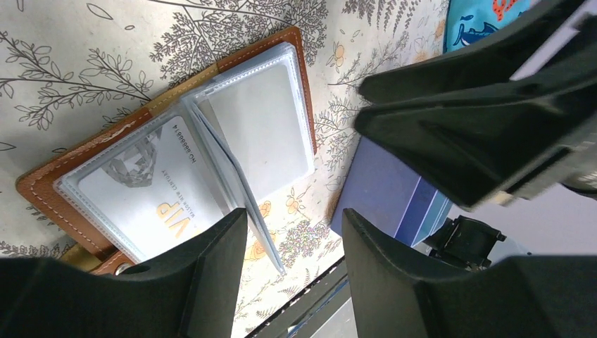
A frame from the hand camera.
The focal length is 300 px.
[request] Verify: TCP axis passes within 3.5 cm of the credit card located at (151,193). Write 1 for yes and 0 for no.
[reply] 0
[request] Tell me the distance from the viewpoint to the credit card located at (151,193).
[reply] 14.9 cm.
